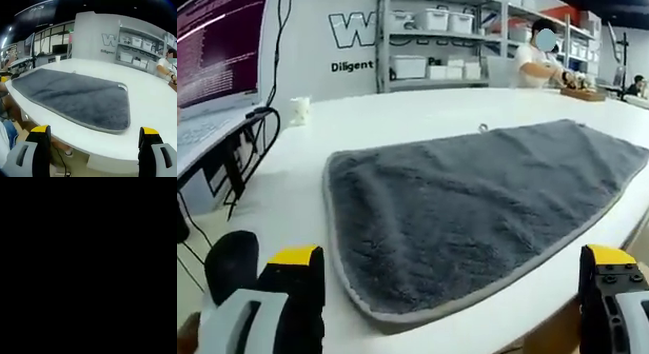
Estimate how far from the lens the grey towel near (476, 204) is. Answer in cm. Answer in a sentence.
Relative to the camera, the grey towel near (476, 204) sits at a depth of 25.3 centimeters.
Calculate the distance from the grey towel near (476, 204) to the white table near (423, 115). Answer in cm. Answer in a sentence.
The Euclidean distance from the grey towel near (476, 204) to the white table near (423, 115) measures 47.4 centimeters.
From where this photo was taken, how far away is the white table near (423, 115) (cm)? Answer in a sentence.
The picture puts the white table near (423, 115) at a depth of 66.9 centimeters.
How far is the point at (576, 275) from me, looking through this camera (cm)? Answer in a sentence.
The camera's distance to the point at (576, 275) comes out to 14.9 centimeters.
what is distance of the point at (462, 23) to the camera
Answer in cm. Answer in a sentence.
The z-distance from the camera to the point at (462, 23) is 203.2 centimeters.
